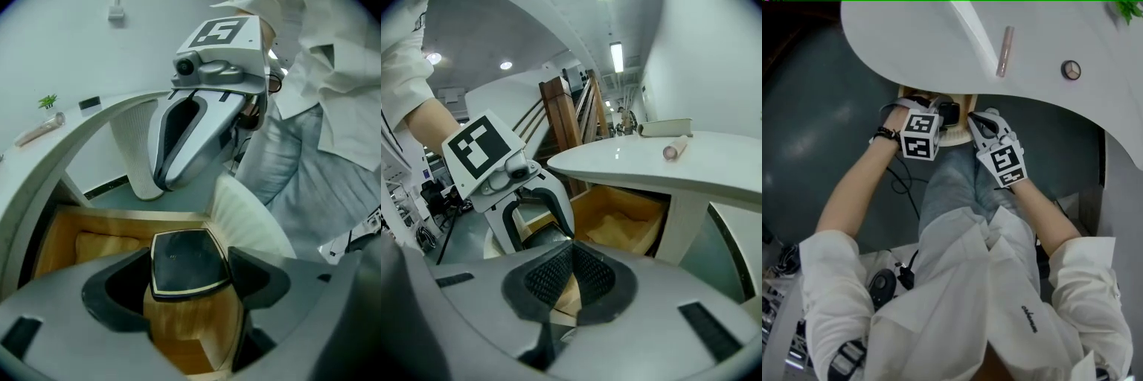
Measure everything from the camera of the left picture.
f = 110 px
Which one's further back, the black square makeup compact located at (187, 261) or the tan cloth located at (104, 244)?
The tan cloth.
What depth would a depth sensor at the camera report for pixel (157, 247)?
10.2 cm.
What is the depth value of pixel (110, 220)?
14.7 cm.
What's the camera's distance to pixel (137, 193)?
83.4 cm.
